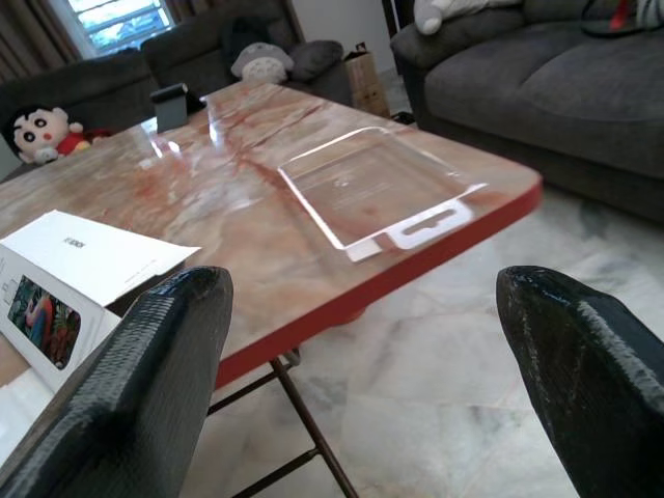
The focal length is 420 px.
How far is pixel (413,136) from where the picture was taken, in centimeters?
39.5 centimeters
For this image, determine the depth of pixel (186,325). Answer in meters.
0.071 meters
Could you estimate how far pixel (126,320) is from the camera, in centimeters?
6.9 centimeters
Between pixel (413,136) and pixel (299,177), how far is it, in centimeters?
11.5 centimeters
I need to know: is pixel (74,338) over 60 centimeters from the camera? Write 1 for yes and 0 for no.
0
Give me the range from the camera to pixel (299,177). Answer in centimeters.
40.1 centimeters
